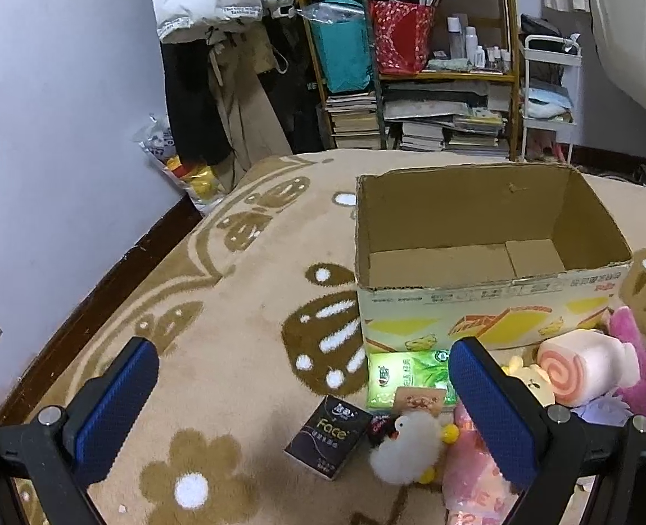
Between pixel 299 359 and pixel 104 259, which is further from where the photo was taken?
pixel 104 259

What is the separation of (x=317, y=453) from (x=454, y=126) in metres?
1.129

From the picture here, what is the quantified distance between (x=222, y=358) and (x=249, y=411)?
6.8 centimetres

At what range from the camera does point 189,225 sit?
139.0 centimetres

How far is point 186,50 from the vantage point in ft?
2.879

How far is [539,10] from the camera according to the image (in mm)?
827

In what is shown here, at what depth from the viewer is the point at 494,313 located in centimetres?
24.9

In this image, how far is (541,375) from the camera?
0.238 meters

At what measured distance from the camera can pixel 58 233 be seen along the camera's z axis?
0.880 m

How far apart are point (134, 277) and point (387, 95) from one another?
115.1 centimetres

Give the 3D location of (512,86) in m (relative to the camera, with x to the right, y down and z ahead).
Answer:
(0.634, -0.559, 0.908)

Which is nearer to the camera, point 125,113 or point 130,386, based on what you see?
point 130,386

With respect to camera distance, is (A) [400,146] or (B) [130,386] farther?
(A) [400,146]

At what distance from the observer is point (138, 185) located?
1130mm

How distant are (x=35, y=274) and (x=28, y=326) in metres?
0.177

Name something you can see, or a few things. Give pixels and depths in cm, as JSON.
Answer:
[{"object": "patterned carpet", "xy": [225, 267], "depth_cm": 46.3}, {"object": "pink packet", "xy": [468, 486], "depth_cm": 19.7}]

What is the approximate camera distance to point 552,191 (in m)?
0.317

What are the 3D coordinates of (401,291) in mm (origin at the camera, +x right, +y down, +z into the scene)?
(53, 20, 233)
